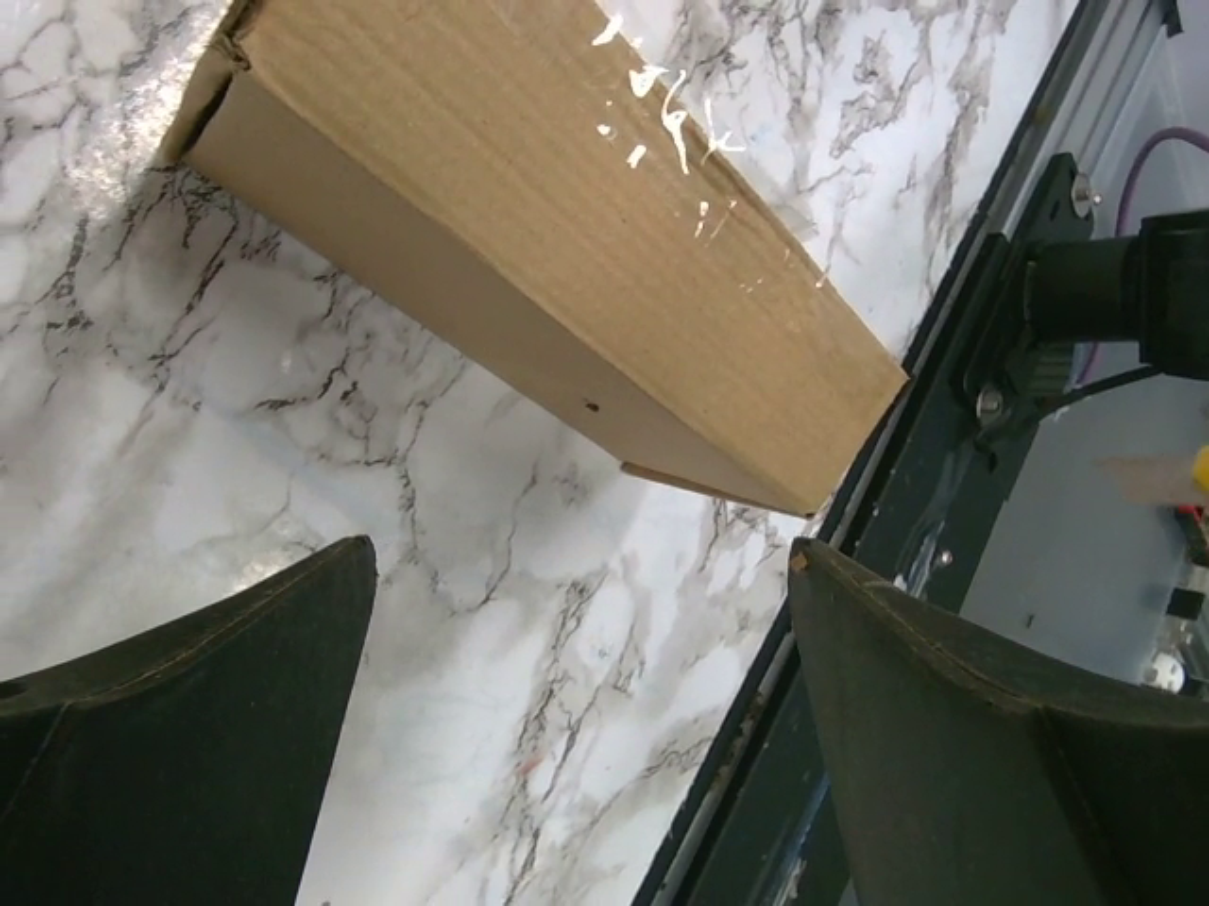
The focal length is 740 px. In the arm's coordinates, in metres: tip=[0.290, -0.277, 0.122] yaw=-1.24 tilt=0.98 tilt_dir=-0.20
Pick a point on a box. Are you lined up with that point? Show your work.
Box: at (484, 155)
Spot straight below the gripper: (387, 502)
Error right in the picture ≈ -0.017 m, ignoring height (the point only appears right of the landing spot because of the viewpoint)
Error up in the picture ≈ 0.077 m
Picture right, in the arm's axes = (cos(yaw), sin(yaw)) = (cos(-1.24), sin(-1.24)) = (0.325, -0.946)
Picture up, in the arm's axes = (-sin(yaw), cos(yaw)) = (0.946, 0.325)
Move = error right × picture right + error up × picture up = -0.017 × (0.325, -0.946) + 0.077 × (0.946, 0.325) = (0.067, 0.041) m
Target = tip + move = (0.290, -0.277) + (0.067, 0.041) = (0.357, -0.236) m
Length of the move = √(0.067² + 0.041²) = 0.079 m
Lined up (within 0.02 m)? 0.079 ≥ 0.02, so no
